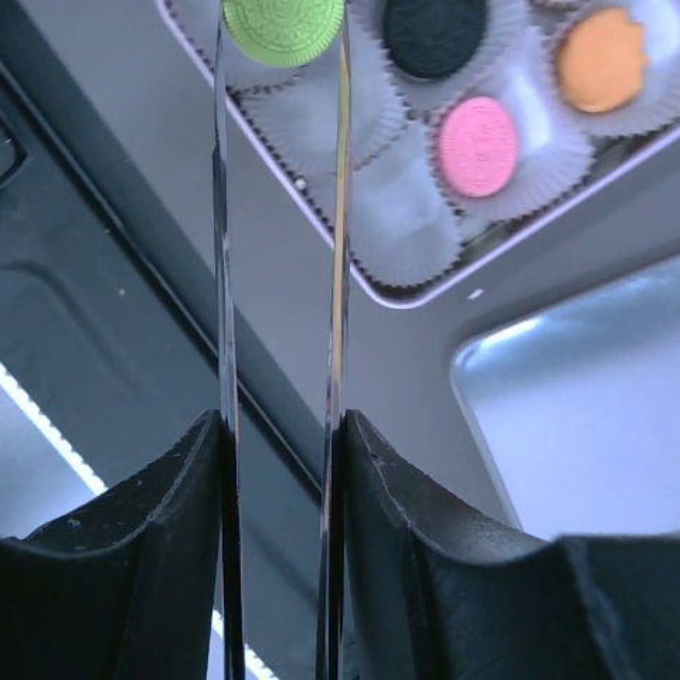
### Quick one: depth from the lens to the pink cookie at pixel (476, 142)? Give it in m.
~0.248 metres

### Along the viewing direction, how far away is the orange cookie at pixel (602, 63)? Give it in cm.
~23.8 centimetres

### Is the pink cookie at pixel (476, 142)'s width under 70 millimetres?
yes

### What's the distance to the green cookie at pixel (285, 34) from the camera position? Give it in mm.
~191 millimetres

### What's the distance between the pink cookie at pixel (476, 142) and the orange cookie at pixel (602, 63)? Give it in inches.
~2.4 inches

